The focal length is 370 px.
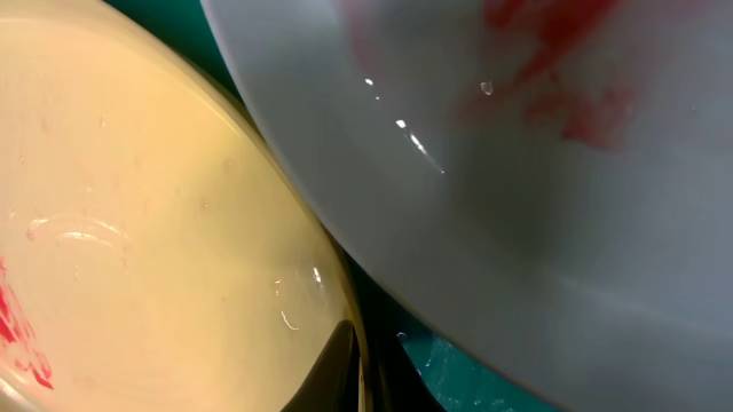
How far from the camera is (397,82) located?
0.073 meters

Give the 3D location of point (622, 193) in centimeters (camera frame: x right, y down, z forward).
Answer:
(4.9, -0.2, 6.9)

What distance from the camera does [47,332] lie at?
0.133 metres

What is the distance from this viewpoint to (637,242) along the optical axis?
0.071 metres

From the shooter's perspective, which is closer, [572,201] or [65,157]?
[572,201]

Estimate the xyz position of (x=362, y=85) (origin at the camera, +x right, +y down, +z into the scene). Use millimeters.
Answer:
(0, -24, 74)

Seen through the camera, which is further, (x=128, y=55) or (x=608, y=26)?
(x=128, y=55)

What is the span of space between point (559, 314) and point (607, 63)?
4.9cm

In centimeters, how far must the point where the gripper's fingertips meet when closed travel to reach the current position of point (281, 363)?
2.8

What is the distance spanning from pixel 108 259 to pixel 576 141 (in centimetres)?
12.5

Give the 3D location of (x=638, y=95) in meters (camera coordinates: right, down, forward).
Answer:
(0.048, -0.019, 0.064)

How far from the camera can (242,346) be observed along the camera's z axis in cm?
10.8

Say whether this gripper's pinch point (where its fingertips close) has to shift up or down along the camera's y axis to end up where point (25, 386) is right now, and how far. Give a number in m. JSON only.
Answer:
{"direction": "down", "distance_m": 0.038}

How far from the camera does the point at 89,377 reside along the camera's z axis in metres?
0.134

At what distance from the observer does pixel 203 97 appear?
0.084 metres

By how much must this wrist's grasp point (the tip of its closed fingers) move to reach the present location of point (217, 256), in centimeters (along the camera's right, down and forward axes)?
(-3.9, -2.1, 0.4)

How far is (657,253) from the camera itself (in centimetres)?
7.1

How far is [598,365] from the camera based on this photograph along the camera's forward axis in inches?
2.96

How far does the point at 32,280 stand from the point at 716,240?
0.187m

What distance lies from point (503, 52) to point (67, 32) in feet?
0.323

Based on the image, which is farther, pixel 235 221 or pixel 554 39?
pixel 235 221

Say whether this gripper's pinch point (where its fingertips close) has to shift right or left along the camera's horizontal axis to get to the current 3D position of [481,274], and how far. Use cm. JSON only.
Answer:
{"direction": "right", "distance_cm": 2.6}

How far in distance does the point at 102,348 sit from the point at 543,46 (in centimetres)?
15.7

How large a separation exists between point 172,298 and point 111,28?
0.072m

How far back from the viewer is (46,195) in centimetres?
10.6
